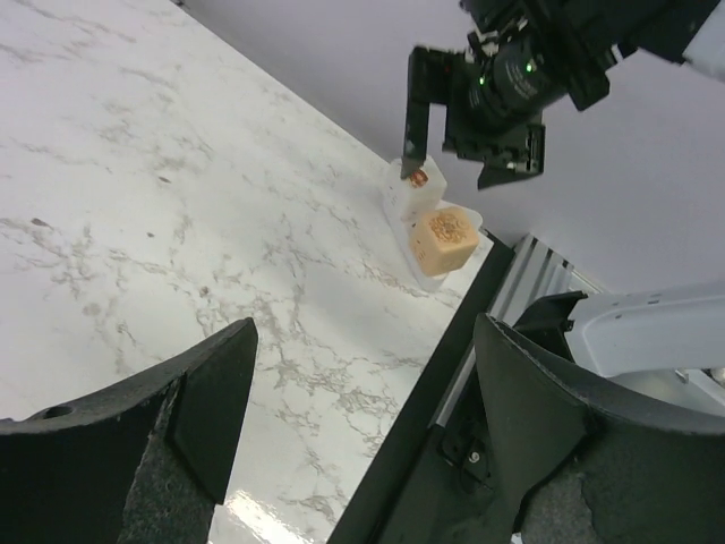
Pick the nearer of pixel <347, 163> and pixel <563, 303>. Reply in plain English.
The nearer to the camera, of pixel <347, 163> and pixel <563, 303>, is pixel <563, 303>.
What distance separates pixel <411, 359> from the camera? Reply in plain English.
From the viewpoint of this photo, pixel <411, 359> is 0.489 m away.
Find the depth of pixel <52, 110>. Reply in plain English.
Along the camera's viewing axis, pixel <52, 110> is 0.491 m out.
